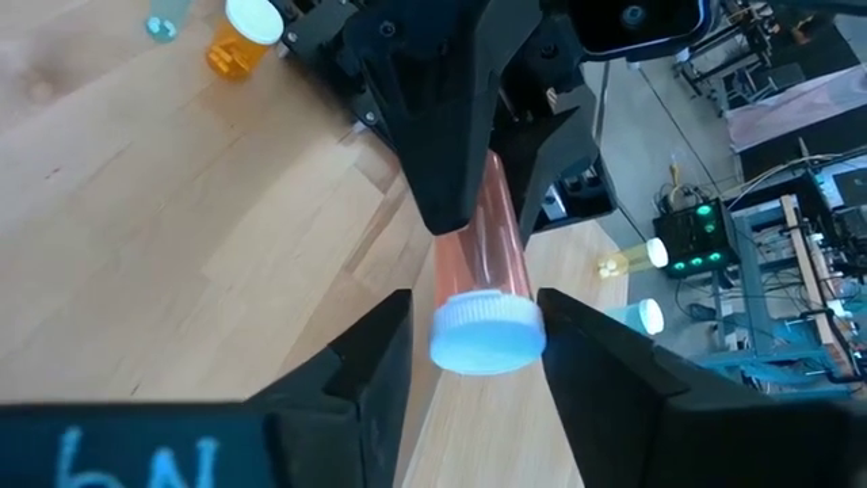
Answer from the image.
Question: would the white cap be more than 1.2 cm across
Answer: yes

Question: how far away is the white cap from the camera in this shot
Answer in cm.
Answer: 9.9 cm

